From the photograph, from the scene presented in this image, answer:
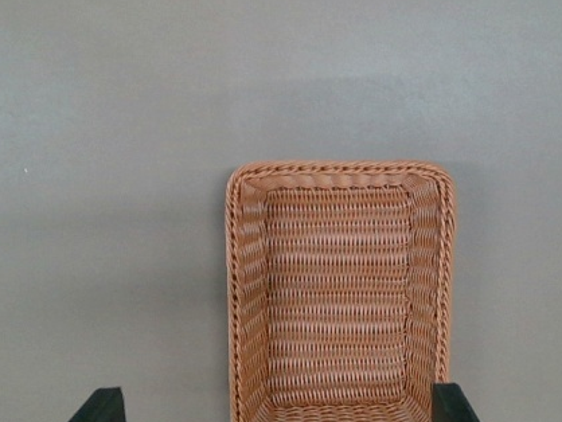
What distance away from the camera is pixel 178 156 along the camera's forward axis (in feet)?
1.970

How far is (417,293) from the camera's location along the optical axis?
58.7 cm

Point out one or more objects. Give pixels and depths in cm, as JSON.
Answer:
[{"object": "basket", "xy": [340, 308], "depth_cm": 61.3}]

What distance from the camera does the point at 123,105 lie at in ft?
1.959

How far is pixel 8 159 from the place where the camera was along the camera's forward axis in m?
0.617

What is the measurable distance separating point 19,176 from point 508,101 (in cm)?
56.5

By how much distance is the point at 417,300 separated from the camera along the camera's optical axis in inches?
23.18

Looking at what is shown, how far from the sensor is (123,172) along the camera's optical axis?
608 millimetres

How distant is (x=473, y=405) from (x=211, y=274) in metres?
0.352

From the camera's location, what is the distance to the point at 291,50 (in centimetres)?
57.5

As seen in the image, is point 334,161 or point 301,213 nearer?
point 334,161

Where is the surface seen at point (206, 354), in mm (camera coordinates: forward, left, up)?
(631, 89, -171)

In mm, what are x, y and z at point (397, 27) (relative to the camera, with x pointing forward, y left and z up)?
(562, -128, 202)

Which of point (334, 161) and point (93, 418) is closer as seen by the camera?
point (93, 418)

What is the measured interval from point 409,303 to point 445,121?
213 mm

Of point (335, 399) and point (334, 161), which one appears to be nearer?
point (334, 161)

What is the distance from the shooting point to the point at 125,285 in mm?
627

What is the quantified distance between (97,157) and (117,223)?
0.259ft
